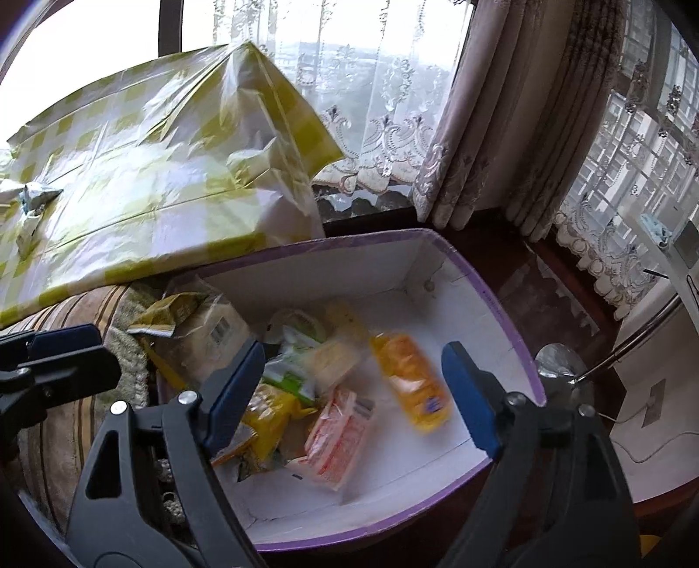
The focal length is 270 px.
Please report the distance between the lens and the point at column 538, row 124. A rough figure will do.
=> 934 millimeters
How far away does the point at column 198, row 315 sit from the point where this was shot? A rough figure will do.
=> 186 millimeters
Distance of the point at column 441, row 197 from camera < 2000 millimeters?
=> Yes
The point at column 382, row 182 closer than 500 millimeters to the lens?
=> No
So how far away from us is the point at column 509, row 370 in this picture? A rough figure will do.
=> 229 millimeters
From where this photo was taken, how far away is the point at column 148, row 278? A rough figure will do.
=> 197 millimeters
How much distance lies between the point at column 538, row 124 and the point at column 382, row 182, point to point? A rough figure will do.
=> 870 millimeters
